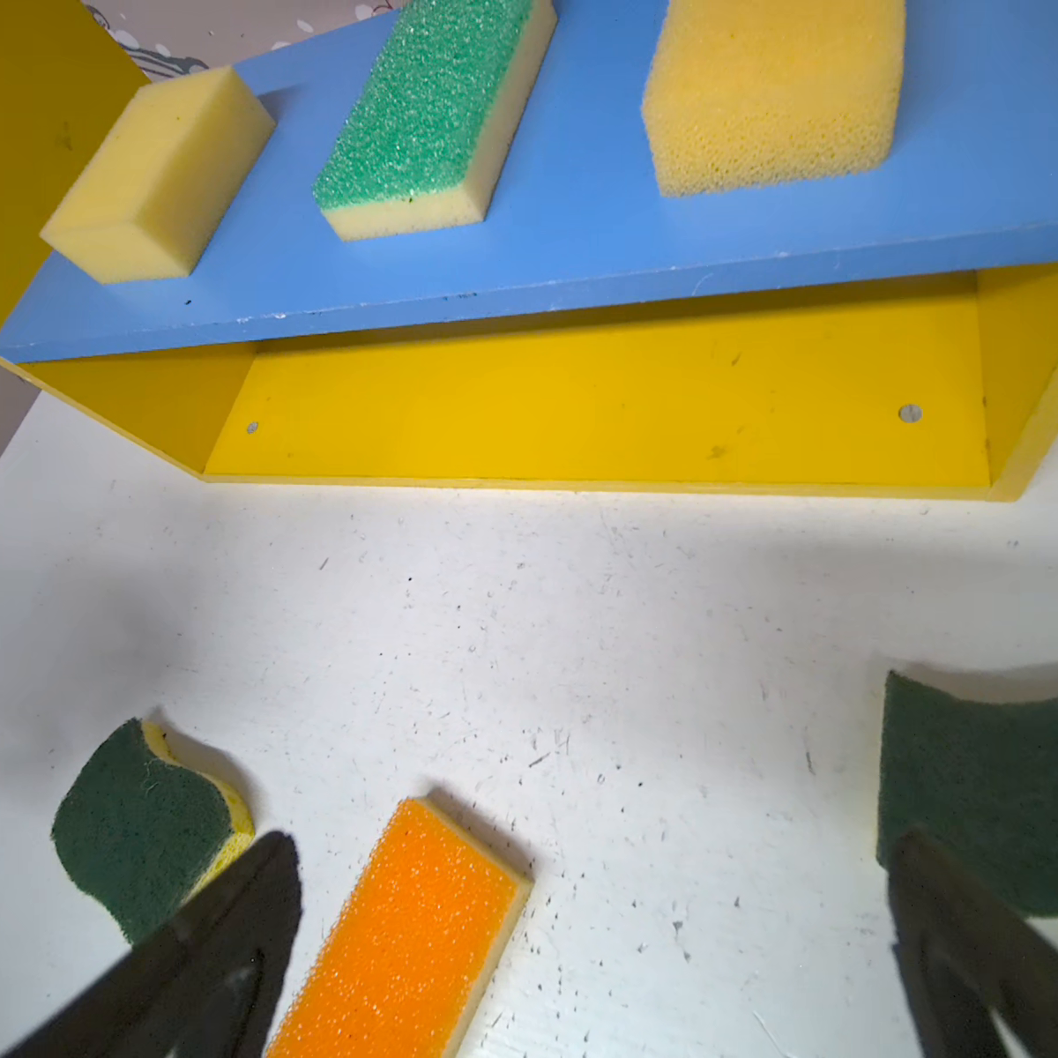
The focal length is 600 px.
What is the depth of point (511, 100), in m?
0.233
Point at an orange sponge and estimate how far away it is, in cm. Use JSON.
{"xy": [410, 924], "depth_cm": 24.9}
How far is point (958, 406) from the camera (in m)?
0.272
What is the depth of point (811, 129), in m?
0.166
